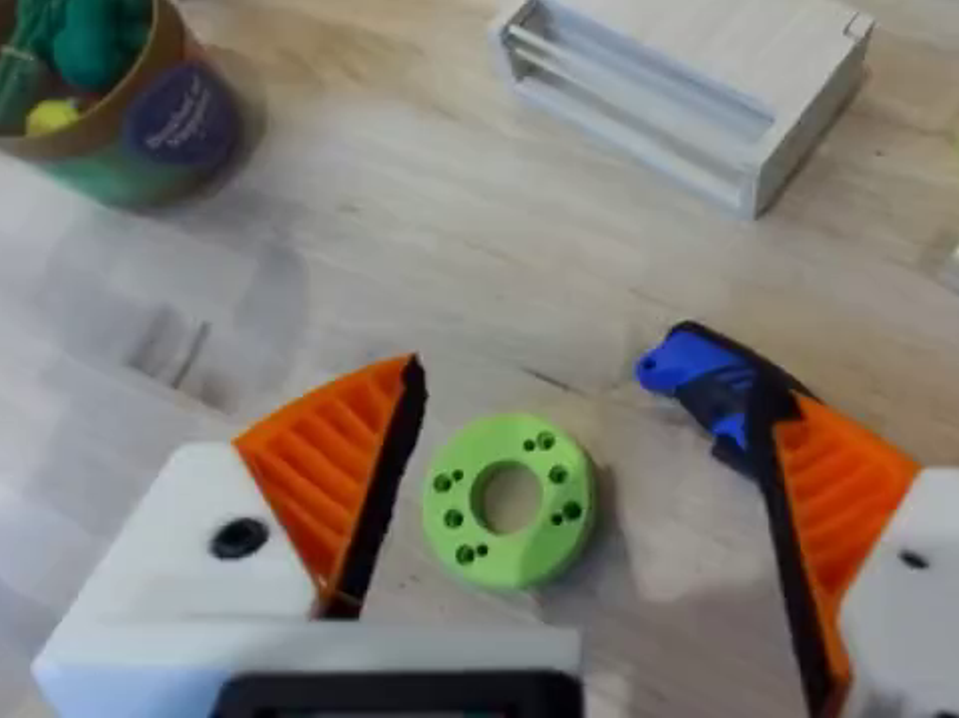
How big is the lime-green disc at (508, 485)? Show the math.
True size ≈ 8.6 cm
Opposite edges: (508, 414), (508, 588)
Size in the image = 588 - 414 = 174 px
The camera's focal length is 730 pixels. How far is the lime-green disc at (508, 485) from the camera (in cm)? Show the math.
Distance = focal length × true size / size in the image = 730 × 8.6 / 174 = 36.1 cm
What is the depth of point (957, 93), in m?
0.420
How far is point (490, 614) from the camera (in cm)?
36.9
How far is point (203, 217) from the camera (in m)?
0.479
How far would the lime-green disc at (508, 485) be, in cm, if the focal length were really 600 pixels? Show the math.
Distance = focal length × true size / size in the image = 600 × 8.6 / 174 = 29.7 cm
